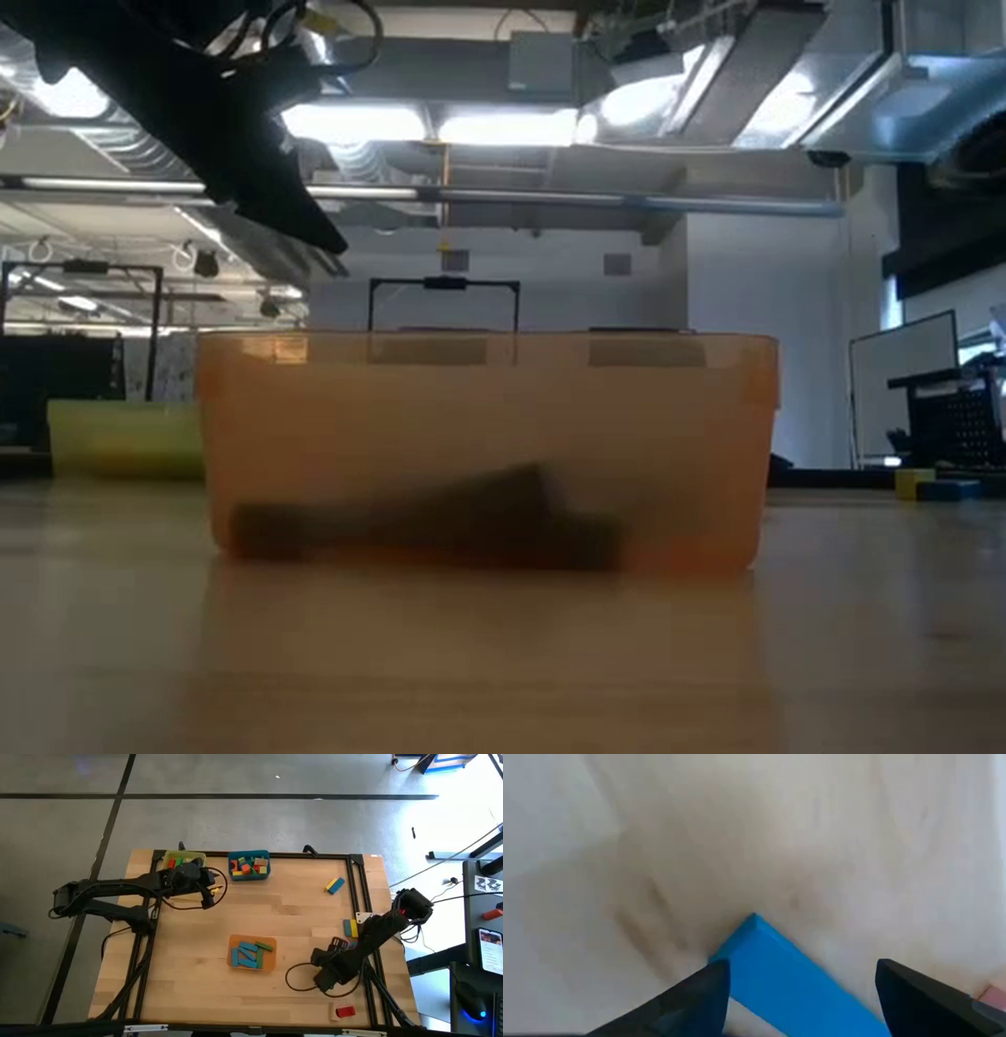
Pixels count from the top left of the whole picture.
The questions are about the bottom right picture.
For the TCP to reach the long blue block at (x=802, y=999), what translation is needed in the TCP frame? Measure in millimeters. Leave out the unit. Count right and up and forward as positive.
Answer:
0, -19, 10
